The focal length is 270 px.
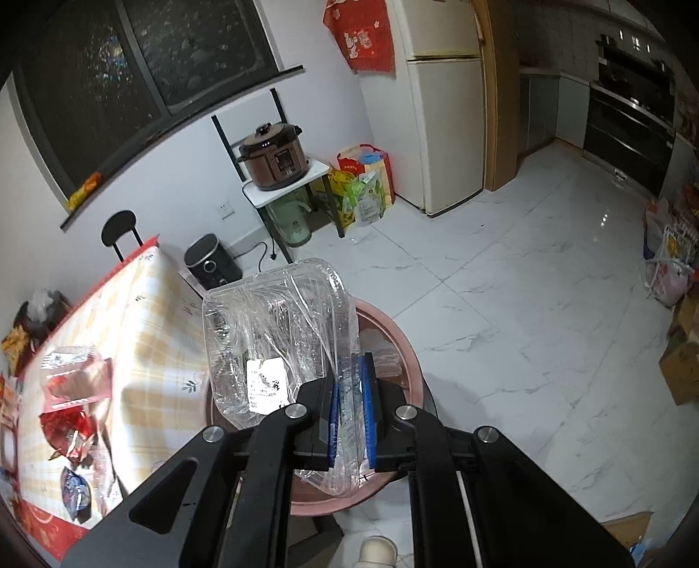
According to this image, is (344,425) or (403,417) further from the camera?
(344,425)

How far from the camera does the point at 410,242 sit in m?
1.329

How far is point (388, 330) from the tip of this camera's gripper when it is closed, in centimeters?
15.7

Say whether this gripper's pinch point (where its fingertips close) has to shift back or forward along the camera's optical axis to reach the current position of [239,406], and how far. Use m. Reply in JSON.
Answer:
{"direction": "forward", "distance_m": 0.028}

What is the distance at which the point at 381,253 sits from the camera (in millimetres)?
1326

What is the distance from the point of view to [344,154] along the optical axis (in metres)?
1.514

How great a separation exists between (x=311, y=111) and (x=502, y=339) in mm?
1480

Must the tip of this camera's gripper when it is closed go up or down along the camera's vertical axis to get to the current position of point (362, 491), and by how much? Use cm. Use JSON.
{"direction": "down", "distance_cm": 13.8}

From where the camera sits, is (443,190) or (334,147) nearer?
(443,190)

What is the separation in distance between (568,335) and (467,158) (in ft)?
3.336

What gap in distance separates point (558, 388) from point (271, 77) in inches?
74.93

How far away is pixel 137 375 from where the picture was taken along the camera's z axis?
0.247 m

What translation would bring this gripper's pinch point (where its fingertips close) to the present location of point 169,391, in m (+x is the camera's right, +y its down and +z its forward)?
(-0.228, 0.091, 0.141)

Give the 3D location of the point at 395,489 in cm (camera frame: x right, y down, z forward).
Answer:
(15.2, 63.6, 68.0)

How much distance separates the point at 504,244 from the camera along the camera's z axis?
1.182m

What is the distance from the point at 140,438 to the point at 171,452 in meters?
0.044

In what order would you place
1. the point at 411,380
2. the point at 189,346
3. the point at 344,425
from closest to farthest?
the point at 344,425 < the point at 411,380 < the point at 189,346

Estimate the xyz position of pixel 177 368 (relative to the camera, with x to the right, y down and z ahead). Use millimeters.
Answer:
(-233, 106, 304)

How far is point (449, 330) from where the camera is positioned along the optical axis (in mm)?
993

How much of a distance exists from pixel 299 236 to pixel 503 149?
52.40 inches

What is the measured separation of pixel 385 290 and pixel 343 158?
0.865 metres

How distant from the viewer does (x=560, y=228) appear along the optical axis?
1.154 meters

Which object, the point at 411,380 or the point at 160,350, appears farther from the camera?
the point at 160,350

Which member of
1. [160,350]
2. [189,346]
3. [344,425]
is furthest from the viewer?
[189,346]

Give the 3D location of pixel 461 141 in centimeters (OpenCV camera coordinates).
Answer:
(57.5, -75.4, 112.6)

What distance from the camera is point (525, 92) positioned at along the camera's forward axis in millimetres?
1171

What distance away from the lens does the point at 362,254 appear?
1351 mm
